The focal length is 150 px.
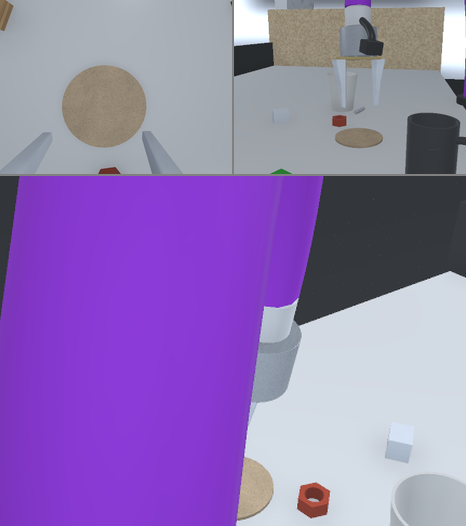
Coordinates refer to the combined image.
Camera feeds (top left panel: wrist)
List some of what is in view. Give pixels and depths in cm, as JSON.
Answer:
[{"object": "coaster", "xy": [104, 106], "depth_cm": 17.1}]

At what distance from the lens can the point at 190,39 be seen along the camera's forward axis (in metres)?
0.173

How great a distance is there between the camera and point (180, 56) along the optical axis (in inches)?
6.88

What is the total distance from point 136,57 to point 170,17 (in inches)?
2.31

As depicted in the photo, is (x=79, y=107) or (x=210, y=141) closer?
(x=79, y=107)

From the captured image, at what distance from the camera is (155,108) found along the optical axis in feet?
0.590

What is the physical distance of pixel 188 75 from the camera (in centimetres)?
17.8

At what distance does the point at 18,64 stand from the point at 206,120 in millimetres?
230

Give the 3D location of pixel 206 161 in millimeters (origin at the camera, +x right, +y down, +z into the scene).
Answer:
(117, 96, 193)

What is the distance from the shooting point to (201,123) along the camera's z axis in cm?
18.7

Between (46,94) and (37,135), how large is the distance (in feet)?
0.162

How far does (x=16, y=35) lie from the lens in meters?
0.159

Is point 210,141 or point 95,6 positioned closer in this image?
point 95,6

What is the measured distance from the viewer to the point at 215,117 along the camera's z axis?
0.613 ft

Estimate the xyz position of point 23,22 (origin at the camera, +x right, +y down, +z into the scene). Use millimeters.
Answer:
(-98, -68, 158)

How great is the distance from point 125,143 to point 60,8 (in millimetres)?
170

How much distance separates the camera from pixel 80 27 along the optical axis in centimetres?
16.3
